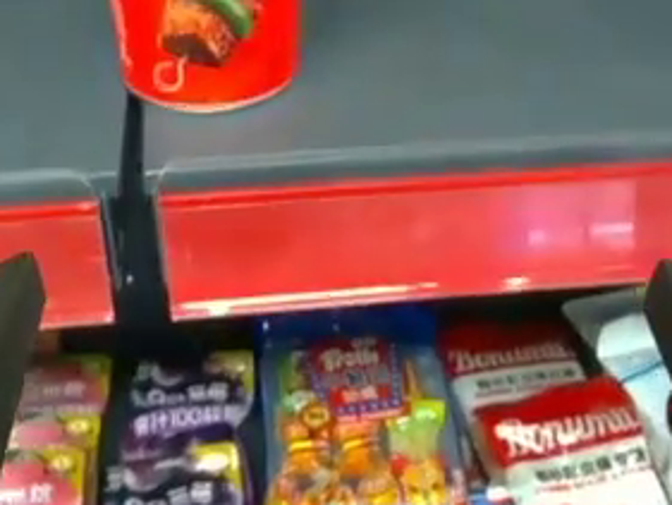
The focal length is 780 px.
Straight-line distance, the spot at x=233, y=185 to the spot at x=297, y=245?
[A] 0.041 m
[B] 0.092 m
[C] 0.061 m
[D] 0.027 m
[D]
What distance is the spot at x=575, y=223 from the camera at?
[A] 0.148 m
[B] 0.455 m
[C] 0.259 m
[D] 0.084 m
[C]
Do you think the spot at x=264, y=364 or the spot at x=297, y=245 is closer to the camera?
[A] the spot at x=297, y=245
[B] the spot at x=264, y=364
[A]
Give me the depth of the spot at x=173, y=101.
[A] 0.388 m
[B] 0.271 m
[B]
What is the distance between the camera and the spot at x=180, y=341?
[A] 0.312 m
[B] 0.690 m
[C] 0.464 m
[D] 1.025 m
[B]
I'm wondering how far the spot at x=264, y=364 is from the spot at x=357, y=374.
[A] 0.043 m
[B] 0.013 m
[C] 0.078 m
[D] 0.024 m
[C]
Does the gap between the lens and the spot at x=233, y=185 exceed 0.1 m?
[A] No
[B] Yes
[B]
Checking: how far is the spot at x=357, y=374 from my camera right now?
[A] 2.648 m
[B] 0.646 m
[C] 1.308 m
[B]
